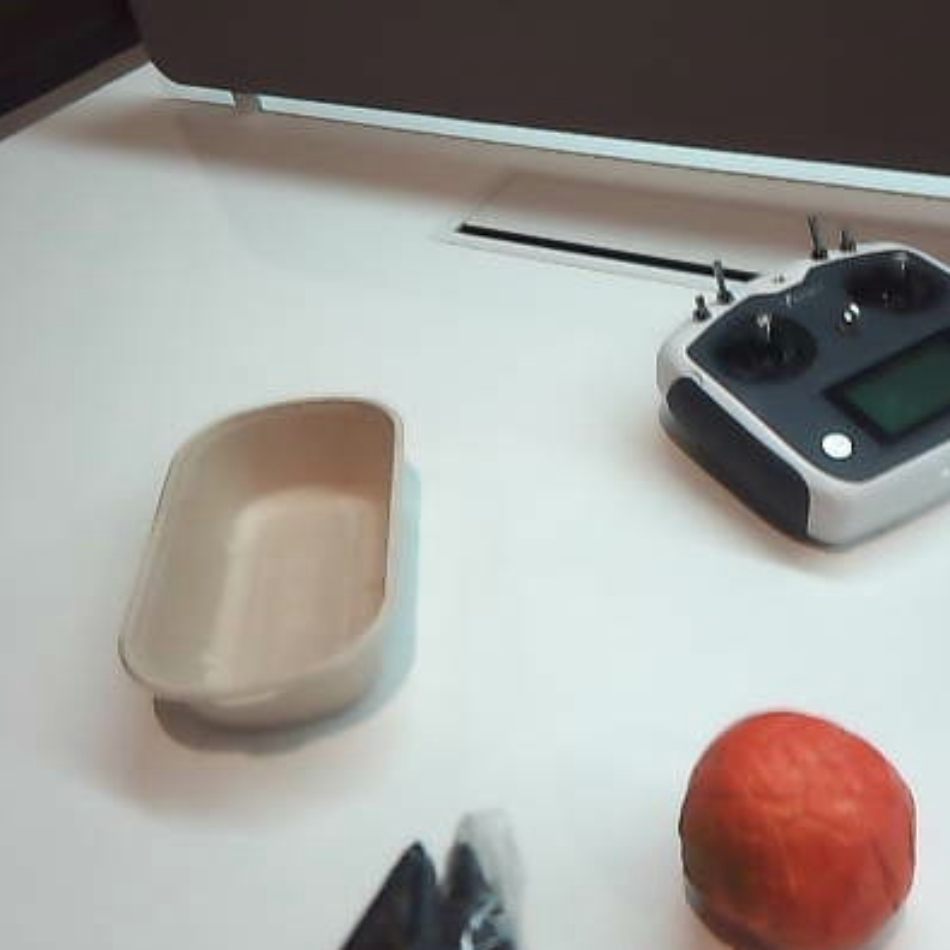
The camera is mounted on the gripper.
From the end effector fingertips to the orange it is 26.2 centimeters.
